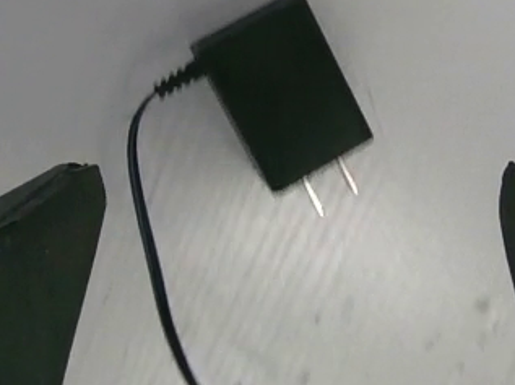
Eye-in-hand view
For the black adapter at [268, 65], is its width over 7 centimetres? Return a boolean. Answer: false
Okay, and how long is the black adapter at [268, 65]? I need it in centimetres. Answer: Measured along its longest side, the black adapter at [268, 65] is about 5.2 centimetres.
